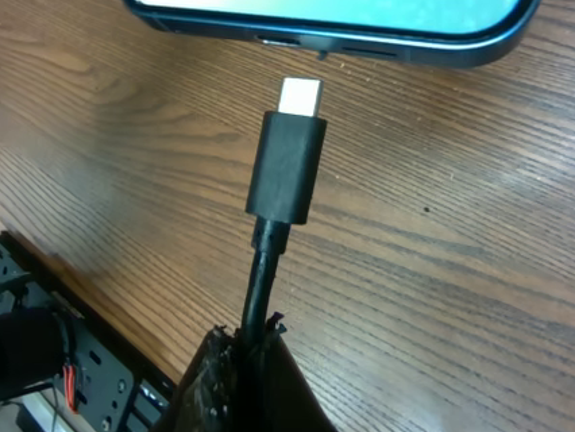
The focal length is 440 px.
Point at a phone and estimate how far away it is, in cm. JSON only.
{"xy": [411, 7], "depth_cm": 6.5}
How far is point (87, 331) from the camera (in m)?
0.369
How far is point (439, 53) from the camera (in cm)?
6.4
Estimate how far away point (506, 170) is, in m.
0.237
